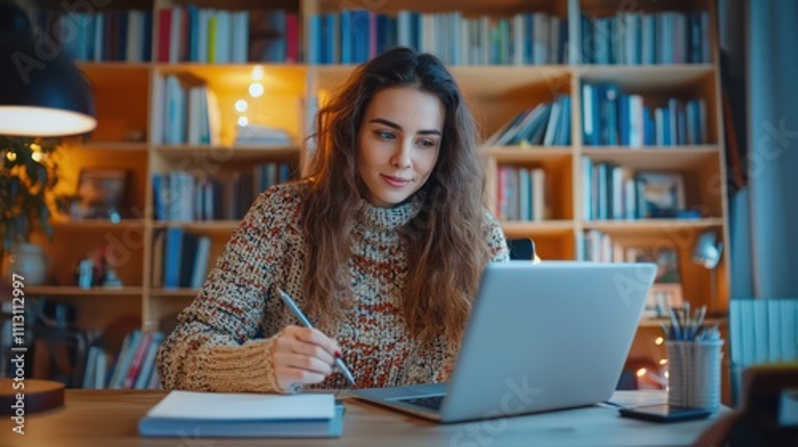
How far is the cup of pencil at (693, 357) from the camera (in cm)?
98.4
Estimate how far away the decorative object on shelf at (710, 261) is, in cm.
276.4
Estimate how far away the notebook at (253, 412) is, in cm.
83.3
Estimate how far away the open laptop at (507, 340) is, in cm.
92.1
